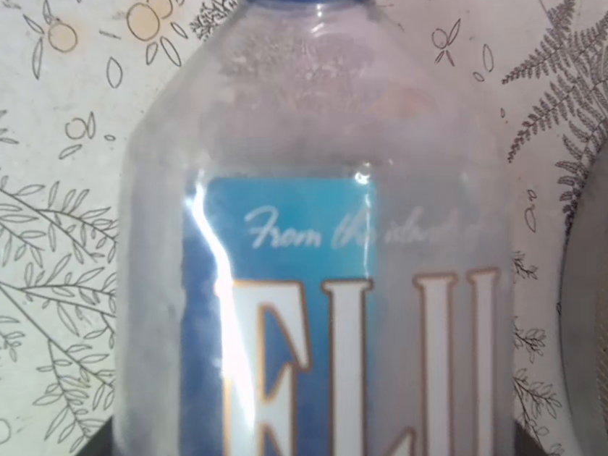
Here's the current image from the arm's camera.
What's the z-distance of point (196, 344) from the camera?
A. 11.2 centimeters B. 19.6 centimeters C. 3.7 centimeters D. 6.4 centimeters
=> D
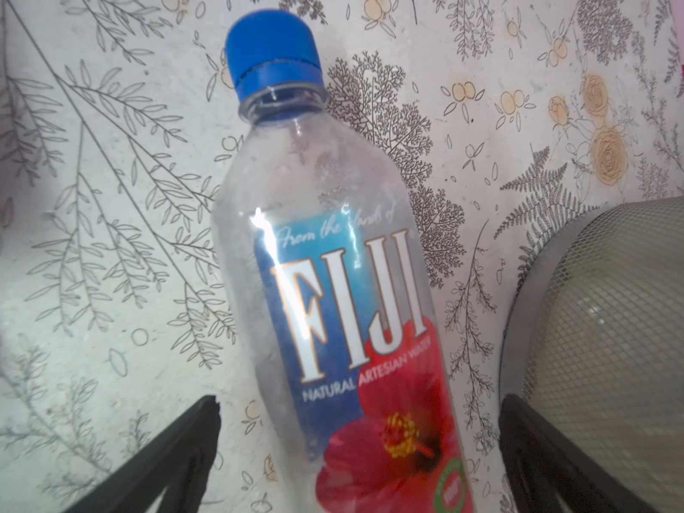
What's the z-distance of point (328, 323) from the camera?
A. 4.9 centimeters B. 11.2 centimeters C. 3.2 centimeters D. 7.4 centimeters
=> D
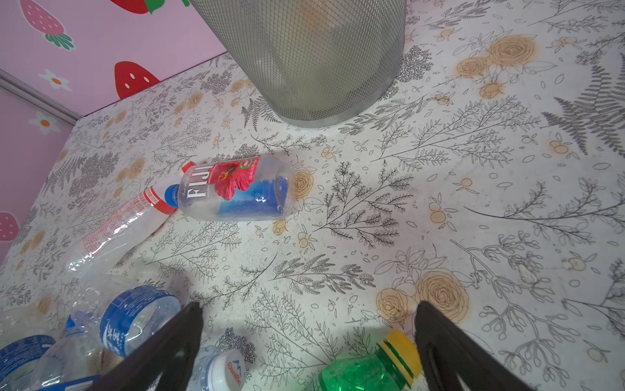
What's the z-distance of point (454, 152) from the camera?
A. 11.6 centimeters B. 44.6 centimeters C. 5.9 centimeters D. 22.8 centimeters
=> D
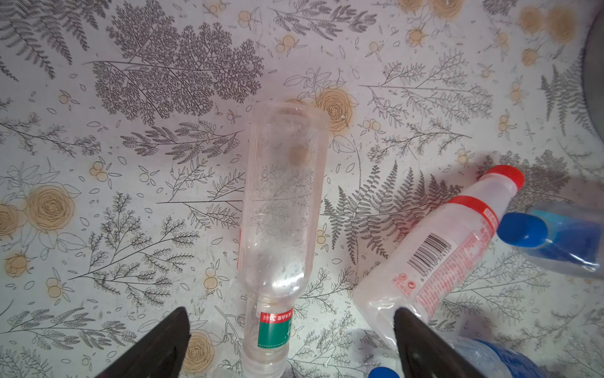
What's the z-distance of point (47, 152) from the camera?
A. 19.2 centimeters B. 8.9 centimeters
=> A
